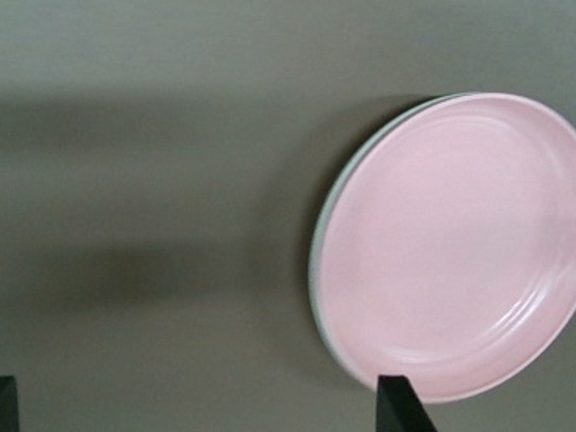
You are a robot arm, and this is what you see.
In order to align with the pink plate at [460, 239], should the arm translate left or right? right
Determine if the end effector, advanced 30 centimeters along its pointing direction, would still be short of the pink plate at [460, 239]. no
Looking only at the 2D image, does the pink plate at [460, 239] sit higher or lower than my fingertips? higher
